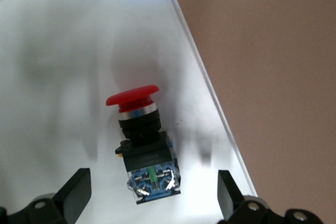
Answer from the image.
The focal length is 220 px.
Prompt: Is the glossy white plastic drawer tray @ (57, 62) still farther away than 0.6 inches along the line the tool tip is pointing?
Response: Yep

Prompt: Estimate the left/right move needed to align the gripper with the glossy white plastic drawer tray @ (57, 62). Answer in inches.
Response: Approximately 3.4 inches to the left.

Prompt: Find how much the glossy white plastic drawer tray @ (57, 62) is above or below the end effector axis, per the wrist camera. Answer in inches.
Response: Approximately 3.4 inches up.

